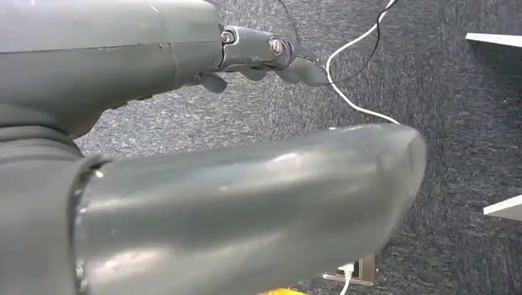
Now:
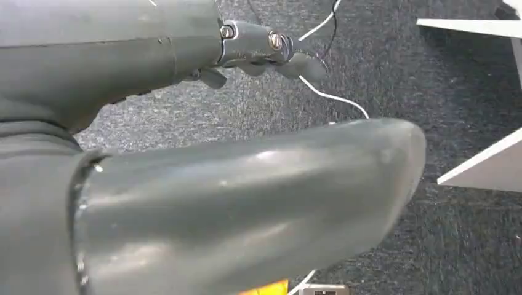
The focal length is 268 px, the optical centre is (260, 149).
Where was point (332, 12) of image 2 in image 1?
[375, 23]
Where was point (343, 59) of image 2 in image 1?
[382, 73]
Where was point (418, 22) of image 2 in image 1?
[467, 36]
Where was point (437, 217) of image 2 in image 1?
[483, 251]
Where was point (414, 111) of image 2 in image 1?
[459, 132]
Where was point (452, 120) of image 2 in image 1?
[503, 144]
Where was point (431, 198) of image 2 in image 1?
[476, 229]
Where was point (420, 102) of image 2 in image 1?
[466, 122]
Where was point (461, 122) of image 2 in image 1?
[514, 147]
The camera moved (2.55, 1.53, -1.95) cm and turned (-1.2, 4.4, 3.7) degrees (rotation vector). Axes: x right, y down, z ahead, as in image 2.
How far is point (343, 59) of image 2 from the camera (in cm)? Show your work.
Same point in image 1: (382, 73)
Lens distortion: small
Without the rotation = (382, 73) rotated by (1.2, -4.4, -3.7) degrees = (354, 62)
Parallax in x = 354 - 343 = 11 px
Pixels from centre = 354 - 260 = 94 px
Depth = (focal length · move right - pixels from centre · move ahead) / parallax = (268 · 2.55 - 94 · (-1.95)) / 11 = (683.4 - (-183.3)) / 11 = 866.7 / 11 = 78.8 cm
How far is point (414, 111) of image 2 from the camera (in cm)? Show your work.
Same point in image 1: (459, 132)
Lens distortion: small
Without the rotation = (459, 132) rotated by (1.2, -4.4, -3.7) degrees = (428, 116)
Parallax in x = 428 - 414 = 14 px
Pixels from centre = 428 - 260 = 168 px
Depth = (focal length · move right - pixels from centre · move ahead) / parallax = (268 · 2.55 - 168 · (-1.95)) / 14 = (683.4 - (-327.6)) / 14 = 1011 / 14 = 72.2 cm
